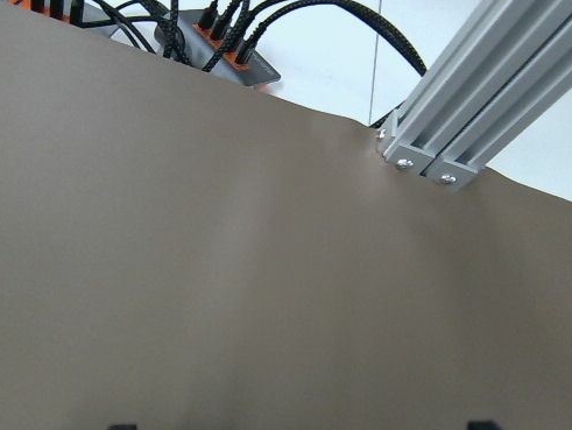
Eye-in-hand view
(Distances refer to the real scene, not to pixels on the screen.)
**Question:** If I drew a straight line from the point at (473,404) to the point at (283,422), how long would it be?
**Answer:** 107 mm.

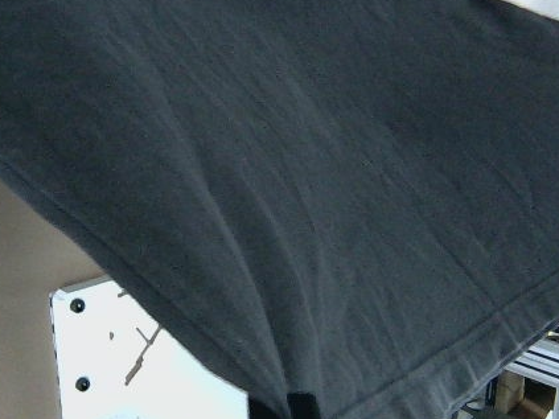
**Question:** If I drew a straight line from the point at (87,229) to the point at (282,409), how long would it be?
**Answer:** 80 mm.

